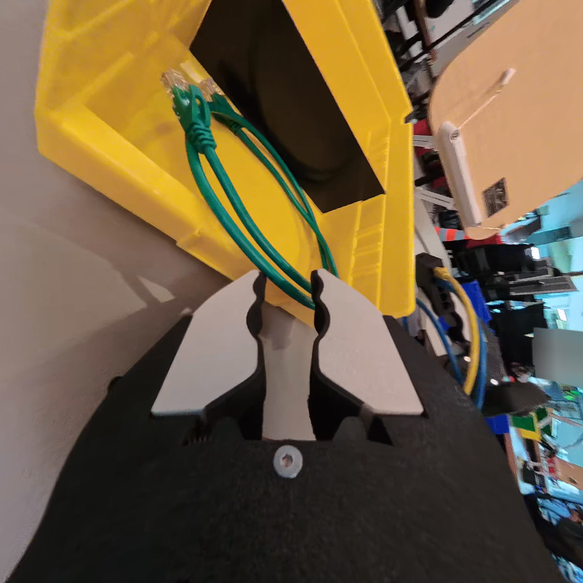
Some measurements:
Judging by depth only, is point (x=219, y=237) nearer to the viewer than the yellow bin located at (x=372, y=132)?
Yes.
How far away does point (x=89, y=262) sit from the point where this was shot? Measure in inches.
Approximately 5.0 inches.
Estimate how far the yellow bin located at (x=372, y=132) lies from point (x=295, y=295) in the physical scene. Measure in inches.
It comes to 11.7 inches.
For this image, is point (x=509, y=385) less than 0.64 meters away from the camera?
Yes.
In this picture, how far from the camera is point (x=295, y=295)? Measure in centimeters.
13.7 centimeters, roughly.
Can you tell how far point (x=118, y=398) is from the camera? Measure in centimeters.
I'd estimate 6.5 centimeters.
